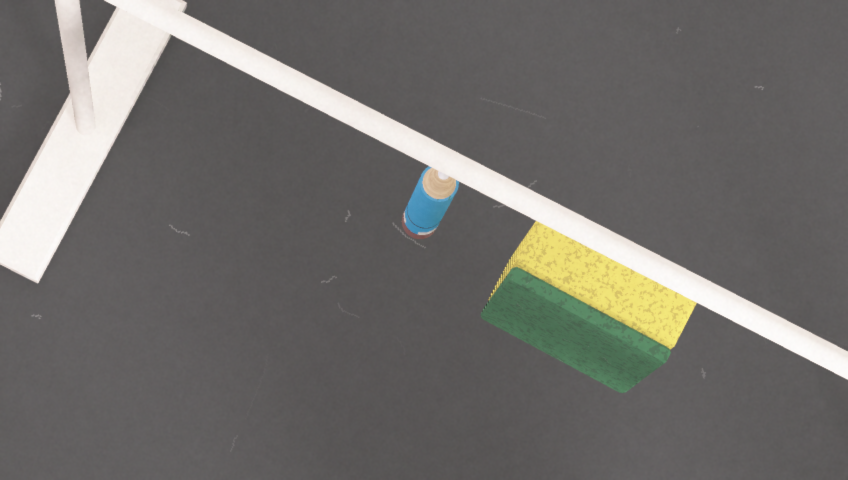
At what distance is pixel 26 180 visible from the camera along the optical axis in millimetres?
1355

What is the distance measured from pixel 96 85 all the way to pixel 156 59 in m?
0.033

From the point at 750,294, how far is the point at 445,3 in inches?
8.48

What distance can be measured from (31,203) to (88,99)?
0.089 meters

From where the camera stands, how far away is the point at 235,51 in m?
1.062

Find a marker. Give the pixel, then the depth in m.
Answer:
(428,203), 1.115 m

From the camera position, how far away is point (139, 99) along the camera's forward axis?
1.379 m

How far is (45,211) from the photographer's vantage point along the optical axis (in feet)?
4.438

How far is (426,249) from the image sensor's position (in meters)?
1.379

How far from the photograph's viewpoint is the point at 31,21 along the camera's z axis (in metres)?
1.381

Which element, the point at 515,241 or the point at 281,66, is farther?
the point at 515,241

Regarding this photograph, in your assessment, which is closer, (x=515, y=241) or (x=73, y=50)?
(x=73, y=50)

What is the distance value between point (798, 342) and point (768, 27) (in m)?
0.384

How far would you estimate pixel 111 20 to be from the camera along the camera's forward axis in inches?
54.06

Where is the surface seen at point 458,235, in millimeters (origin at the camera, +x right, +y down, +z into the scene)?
(17, -2, 1382)

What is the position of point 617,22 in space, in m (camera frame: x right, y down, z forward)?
(0.100, -0.112, 1.408)

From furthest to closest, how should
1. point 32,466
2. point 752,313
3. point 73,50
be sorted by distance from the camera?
point 32,466
point 73,50
point 752,313

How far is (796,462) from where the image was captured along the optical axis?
4.520ft
